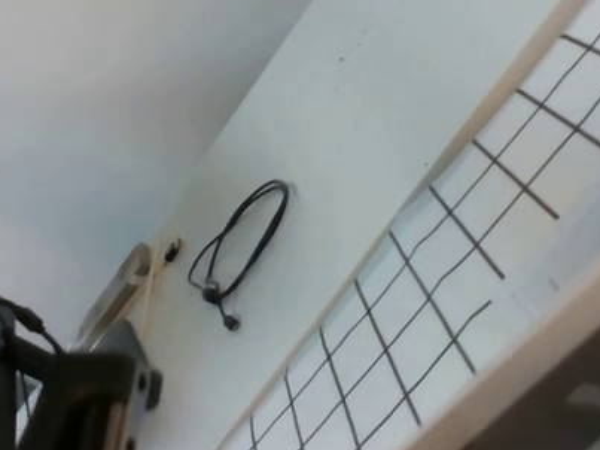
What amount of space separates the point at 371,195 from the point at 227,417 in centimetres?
19.6

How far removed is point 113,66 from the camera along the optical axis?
3.840ft

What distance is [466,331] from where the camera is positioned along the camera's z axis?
473 mm

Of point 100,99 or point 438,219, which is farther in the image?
point 100,99

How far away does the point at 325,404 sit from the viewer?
55.1cm

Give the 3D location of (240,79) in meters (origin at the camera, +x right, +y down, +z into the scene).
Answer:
(-0.078, -0.189, 1.197)

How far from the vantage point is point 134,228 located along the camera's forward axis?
1.27 m

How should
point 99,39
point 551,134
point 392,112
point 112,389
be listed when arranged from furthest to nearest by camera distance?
point 99,39 > point 392,112 > point 551,134 > point 112,389

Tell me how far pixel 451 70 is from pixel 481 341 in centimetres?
27.5

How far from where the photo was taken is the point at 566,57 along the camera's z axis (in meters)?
0.55

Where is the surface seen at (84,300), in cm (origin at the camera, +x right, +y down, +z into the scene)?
(-31.0, 10.8, 130.2)

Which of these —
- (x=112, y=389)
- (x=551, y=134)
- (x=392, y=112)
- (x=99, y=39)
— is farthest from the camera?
(x=99, y=39)

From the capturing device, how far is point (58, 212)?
124.6 centimetres

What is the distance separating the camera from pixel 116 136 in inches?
47.64

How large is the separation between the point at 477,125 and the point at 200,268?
0.39m

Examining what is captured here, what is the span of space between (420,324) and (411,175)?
147 mm

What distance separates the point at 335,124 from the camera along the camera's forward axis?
2.669 feet

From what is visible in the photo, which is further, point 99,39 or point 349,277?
point 99,39

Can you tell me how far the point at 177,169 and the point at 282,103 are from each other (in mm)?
290

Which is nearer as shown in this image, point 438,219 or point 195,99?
point 438,219

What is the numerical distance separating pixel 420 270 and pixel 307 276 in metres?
0.15

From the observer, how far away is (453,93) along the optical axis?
2.122 feet

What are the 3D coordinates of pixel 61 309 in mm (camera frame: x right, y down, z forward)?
(-342, 122, 1305)
